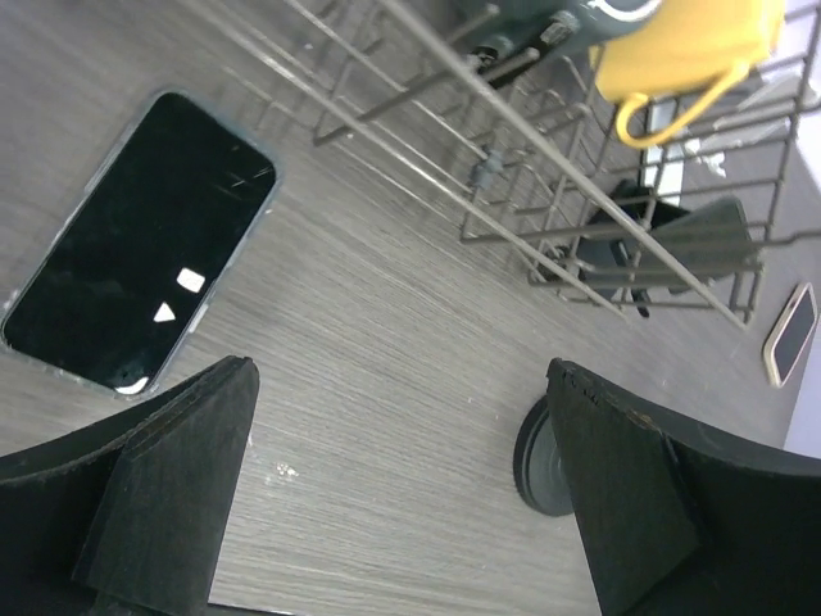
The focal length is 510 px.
Should you shift left or right to be lined up with the phone at pixel x=175, y=199?
Left.
Should you shift left or right to be lined up with the yellow mug?
Right.
Teleop check — nudging the hand 90 mm forward, would it still be short of the phone at pixel x=175, y=199?
Yes.
